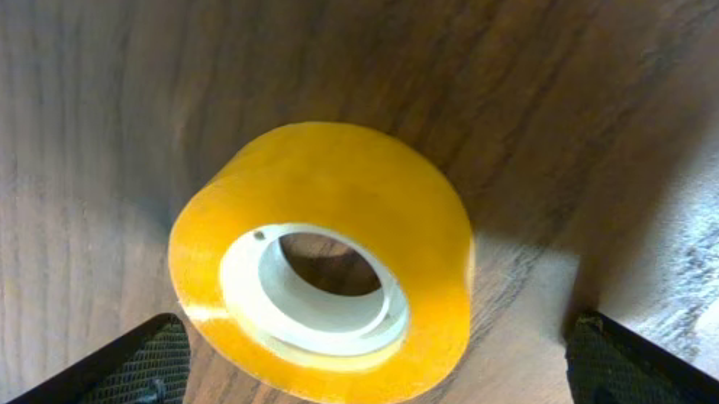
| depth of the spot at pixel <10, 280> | 14 centimetres |
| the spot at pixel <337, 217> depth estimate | 7 centimetres |
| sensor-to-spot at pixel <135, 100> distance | 9 centimetres |
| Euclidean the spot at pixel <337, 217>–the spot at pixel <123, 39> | 5 centimetres |
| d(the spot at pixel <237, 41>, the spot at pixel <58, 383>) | 6 centimetres |
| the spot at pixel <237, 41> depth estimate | 8 centimetres |
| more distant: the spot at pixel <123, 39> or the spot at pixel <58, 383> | The spot at pixel <123, 39> |
